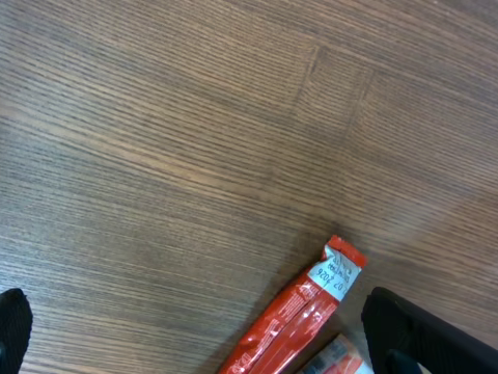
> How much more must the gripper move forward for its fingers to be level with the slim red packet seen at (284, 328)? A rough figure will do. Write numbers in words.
Three inches.
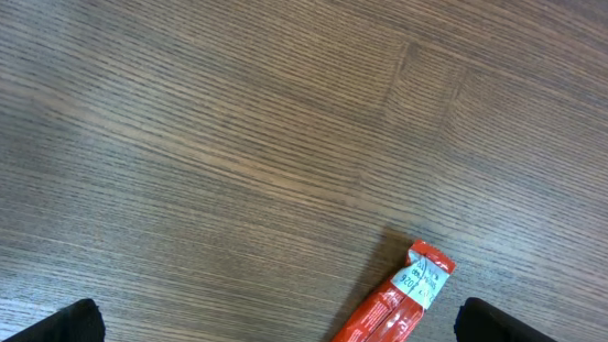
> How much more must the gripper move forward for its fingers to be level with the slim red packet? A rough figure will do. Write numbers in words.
Three inches.
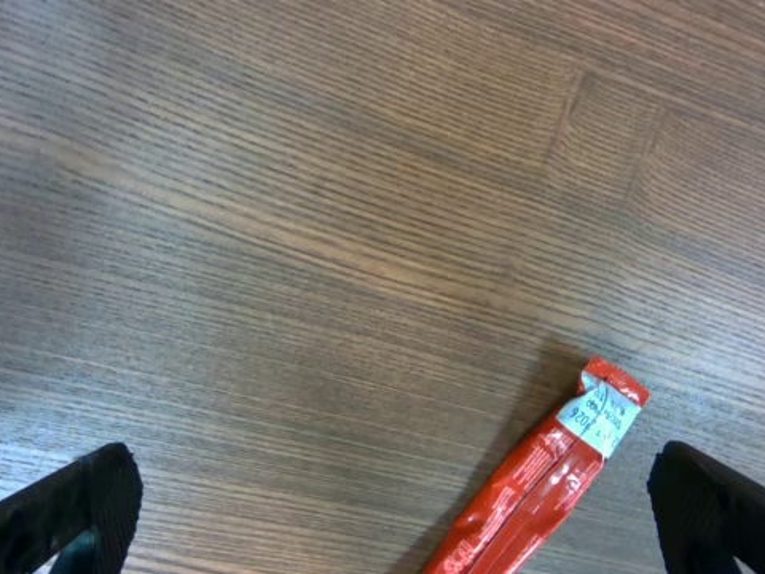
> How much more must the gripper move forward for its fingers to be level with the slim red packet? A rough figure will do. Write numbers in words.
Three inches.
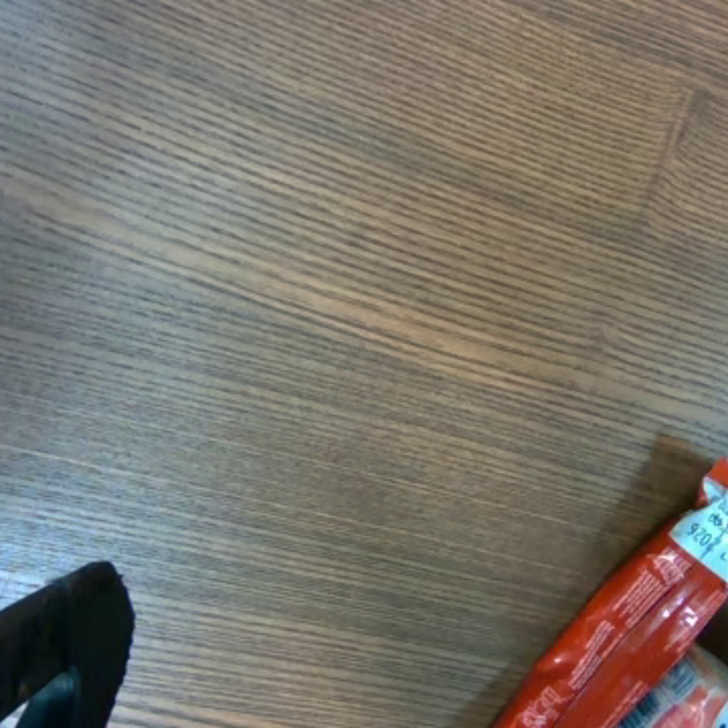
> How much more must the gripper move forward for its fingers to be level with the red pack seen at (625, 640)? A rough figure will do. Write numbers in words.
Three inches.
